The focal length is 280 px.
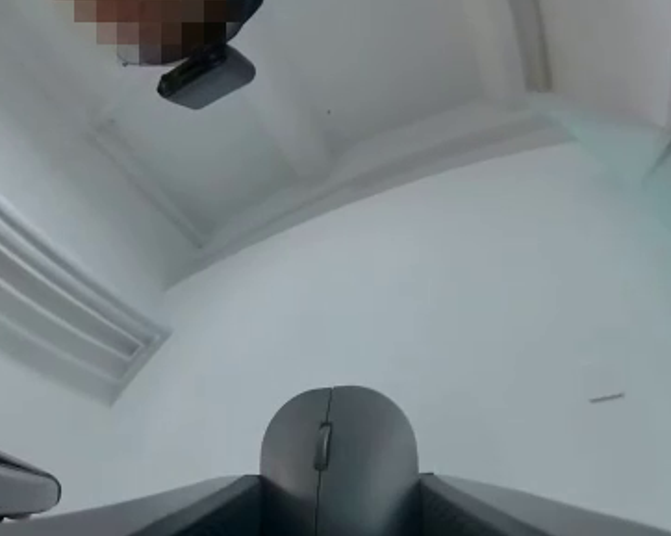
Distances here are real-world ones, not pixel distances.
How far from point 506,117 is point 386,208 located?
1.115m

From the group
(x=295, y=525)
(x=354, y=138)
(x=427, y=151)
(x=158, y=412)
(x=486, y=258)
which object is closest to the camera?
(x=295, y=525)

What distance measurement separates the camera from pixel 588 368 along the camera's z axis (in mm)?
483

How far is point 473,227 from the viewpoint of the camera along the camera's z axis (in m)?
0.914

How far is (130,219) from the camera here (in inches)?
69.48

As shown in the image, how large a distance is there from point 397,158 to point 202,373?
156.9 centimetres

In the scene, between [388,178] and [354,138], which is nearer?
[388,178]

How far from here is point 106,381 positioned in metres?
1.373

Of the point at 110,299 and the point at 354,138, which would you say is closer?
the point at 110,299

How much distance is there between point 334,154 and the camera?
206.8 cm

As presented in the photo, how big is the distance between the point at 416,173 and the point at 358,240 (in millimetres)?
705

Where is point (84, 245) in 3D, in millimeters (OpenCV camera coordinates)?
(-1507, -222, 1404)

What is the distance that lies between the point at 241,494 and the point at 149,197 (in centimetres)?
240.8

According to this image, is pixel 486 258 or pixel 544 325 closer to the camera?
pixel 544 325

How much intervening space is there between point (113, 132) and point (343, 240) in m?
1.949

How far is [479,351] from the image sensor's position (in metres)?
0.637

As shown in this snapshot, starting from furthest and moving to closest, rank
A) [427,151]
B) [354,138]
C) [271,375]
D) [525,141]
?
[354,138]
[427,151]
[525,141]
[271,375]

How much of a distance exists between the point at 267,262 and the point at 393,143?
1.154 m

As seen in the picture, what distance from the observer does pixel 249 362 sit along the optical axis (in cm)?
97.8

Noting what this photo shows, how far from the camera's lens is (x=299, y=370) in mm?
850

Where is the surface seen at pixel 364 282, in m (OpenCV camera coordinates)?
(0.099, 0.049, 0.969)

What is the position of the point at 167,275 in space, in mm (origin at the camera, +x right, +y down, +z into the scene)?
(-1226, 8, 1906)

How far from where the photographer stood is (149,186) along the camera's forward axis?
6.331 feet
